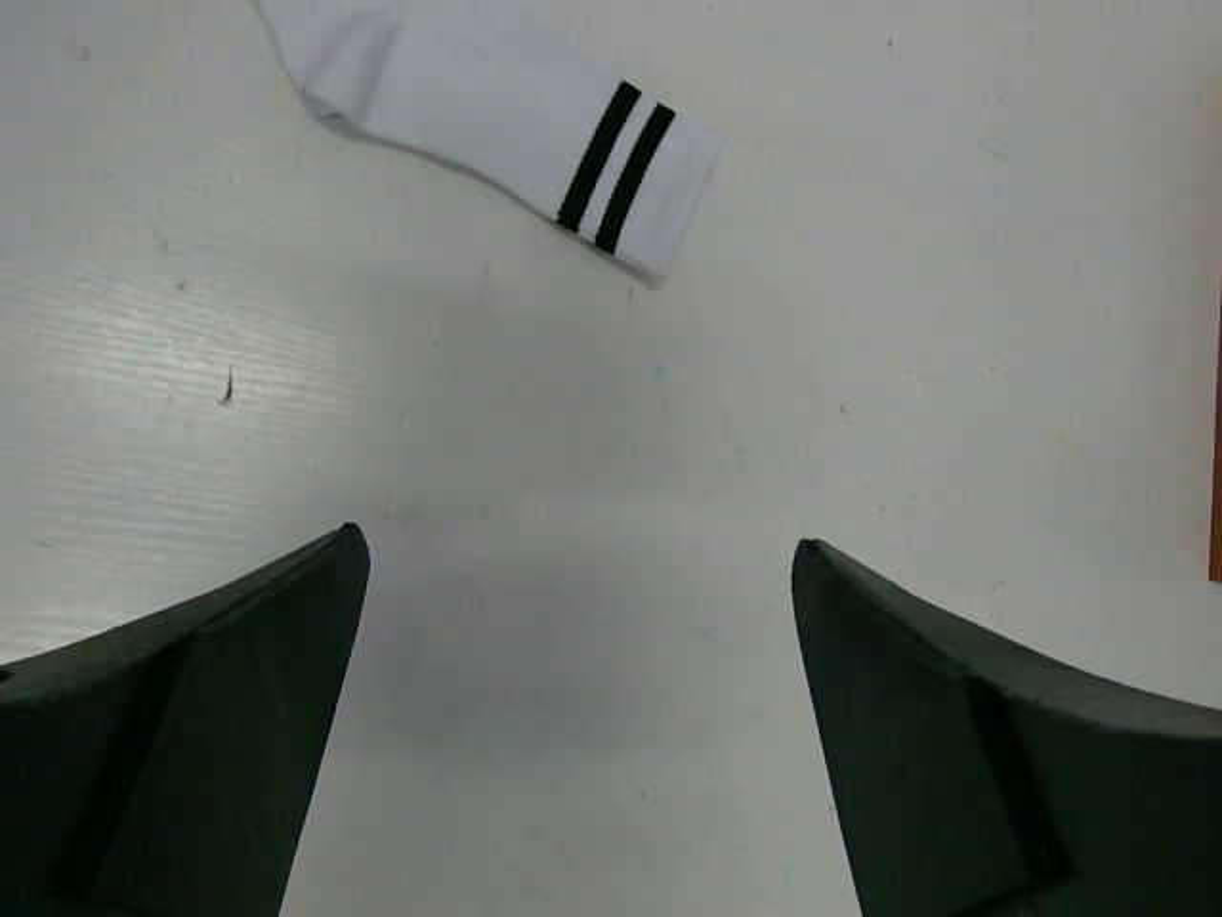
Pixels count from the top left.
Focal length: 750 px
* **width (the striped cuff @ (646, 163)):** 5.2cm.
